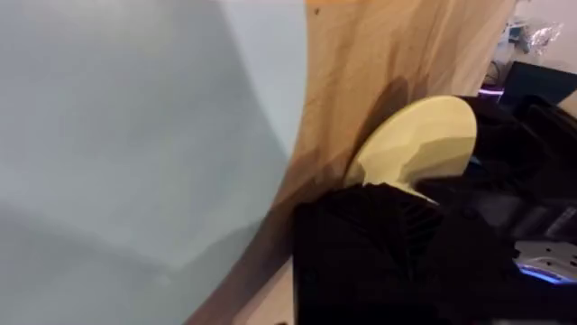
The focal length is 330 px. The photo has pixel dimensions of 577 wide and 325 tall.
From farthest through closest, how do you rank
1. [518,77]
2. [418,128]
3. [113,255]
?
1. [518,77]
2. [418,128]
3. [113,255]

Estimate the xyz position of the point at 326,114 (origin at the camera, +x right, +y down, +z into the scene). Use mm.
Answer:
(18, -23, 144)

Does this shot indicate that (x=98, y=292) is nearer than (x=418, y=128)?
Yes

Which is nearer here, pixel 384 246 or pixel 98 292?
pixel 98 292

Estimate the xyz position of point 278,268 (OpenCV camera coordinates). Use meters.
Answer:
(-0.004, 0.052, 0.166)

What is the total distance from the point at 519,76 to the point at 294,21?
2485mm

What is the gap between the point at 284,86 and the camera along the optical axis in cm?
9.4

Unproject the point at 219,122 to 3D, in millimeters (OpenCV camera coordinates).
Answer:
(-16, -11, 81)

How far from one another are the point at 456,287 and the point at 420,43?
17.2cm

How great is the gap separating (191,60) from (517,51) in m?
2.565

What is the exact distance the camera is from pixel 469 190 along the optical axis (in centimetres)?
21.5

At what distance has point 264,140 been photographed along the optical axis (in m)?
0.098

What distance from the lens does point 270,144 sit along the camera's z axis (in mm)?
100

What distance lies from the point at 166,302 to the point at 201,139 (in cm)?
4.6

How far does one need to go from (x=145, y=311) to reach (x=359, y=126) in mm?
136

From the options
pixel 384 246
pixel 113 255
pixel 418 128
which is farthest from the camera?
pixel 418 128

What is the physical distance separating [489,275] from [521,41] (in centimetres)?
249.8

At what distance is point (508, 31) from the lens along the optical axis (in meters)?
2.046

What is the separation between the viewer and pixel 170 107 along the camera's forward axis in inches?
2.66

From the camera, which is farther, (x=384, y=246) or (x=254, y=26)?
(x=384, y=246)

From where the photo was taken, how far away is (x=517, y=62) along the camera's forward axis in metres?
2.041

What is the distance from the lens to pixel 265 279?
15.8 centimetres

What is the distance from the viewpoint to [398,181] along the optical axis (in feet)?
0.682
